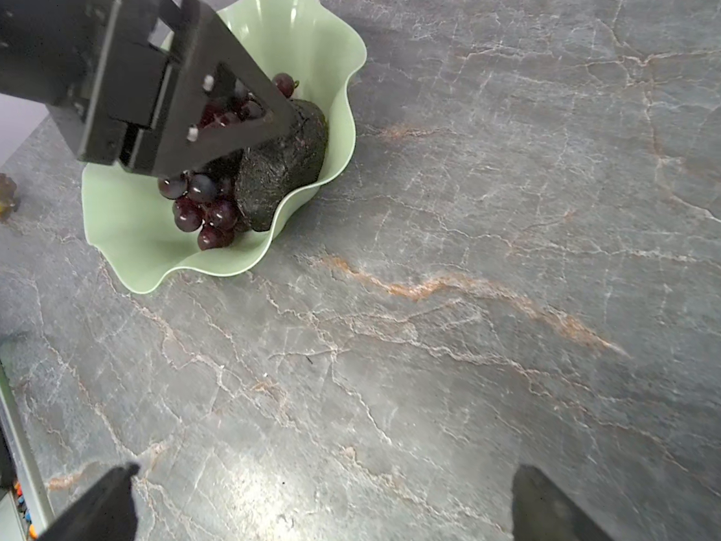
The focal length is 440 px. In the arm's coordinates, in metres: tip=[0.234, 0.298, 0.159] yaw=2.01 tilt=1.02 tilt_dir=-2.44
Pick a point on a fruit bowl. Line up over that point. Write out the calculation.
Fruit bowl: pixel (295, 37)
Where the gripper would land: (433, 495)
Gap right in the picture ≈ -0.055 m
Gap up in the picture ≈ 0.285 m
Picture right, in the arm's axes = (cos(yaw), sin(yaw)) = (cos(2.01), sin(2.01)) = (-0.425, 0.905)
Picture up, in the arm's axes = (-sin(yaw), cos(yaw)) = (-0.905, -0.425)
Move = gap right × picture right + gap up × picture up = -0.055 × (-0.425, 0.905) + 0.285 × (-0.905, -0.425) = (-0.235, -0.171) m
Goal = tip + move = (0.234, 0.298) + (-0.235, -0.171) = (-0.001, 0.127) m
Distance to move = √((-0.235)² + (-0.171)²) = 0.291 m
Already lined up (within 0.02 m)? 0.291 ≥ 0.02, so no
